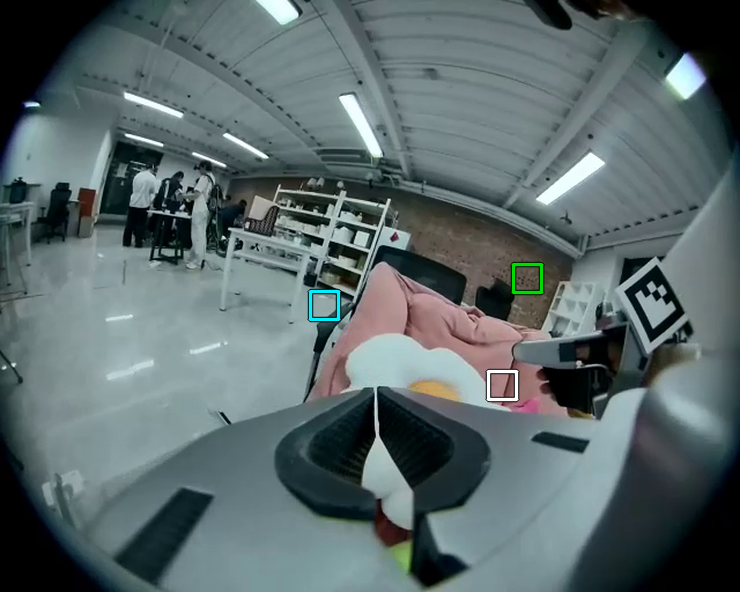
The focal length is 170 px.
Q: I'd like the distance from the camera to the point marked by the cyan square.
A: about 2.52 m
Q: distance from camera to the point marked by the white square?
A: about 0.40 m
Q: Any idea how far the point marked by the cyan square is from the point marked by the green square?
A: about 3.71 m
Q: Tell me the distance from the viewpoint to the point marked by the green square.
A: about 2.68 m
